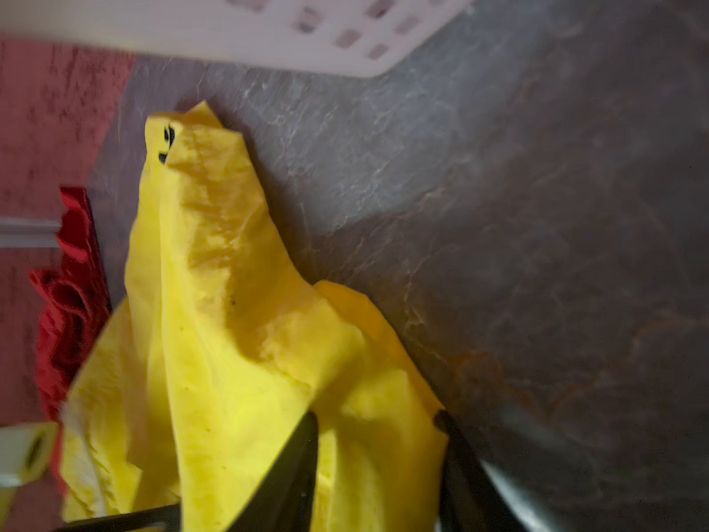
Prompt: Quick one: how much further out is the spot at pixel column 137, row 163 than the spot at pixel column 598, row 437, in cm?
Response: ~23.7 cm

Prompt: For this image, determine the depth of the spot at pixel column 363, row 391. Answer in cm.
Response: ~9.1 cm

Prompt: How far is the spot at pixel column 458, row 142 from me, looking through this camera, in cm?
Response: ~9.0 cm

